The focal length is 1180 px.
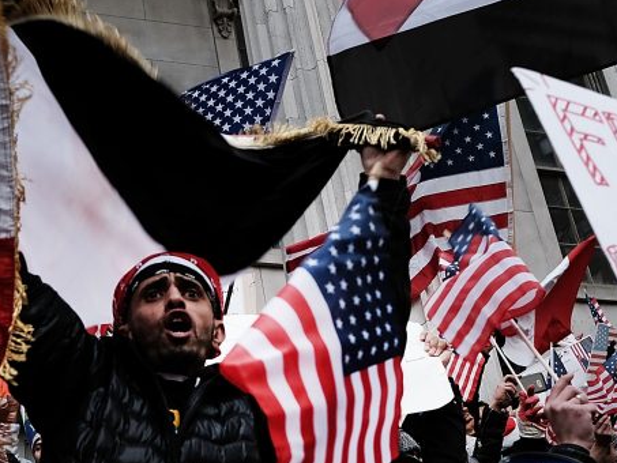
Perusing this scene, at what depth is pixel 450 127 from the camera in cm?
620

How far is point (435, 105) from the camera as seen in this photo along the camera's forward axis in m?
5.17

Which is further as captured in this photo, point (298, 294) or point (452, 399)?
point (452, 399)

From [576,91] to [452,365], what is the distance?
13.0 ft

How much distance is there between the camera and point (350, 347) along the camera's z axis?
3.31 meters

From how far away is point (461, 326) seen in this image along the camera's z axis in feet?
18.9

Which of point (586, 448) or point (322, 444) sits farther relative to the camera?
point (586, 448)

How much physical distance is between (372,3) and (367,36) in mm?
178

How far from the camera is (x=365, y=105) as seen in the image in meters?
5.27

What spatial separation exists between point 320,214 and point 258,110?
3.53m

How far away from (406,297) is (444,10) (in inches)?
89.0

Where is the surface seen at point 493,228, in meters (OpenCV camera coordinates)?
(0.90, -0.01, 5.89)

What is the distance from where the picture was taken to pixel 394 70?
5393 millimetres

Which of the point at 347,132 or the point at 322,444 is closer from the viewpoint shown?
the point at 322,444

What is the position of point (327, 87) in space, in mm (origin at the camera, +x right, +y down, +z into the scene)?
(169, -1339, 11151)

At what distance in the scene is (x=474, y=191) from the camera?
608cm

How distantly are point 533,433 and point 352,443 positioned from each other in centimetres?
248

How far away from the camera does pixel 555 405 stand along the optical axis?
3982 millimetres

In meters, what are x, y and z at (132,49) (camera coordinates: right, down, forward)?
(-0.57, -0.59, 3.79)

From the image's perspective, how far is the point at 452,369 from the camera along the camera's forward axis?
6.36 meters

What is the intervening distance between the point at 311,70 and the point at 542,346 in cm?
466
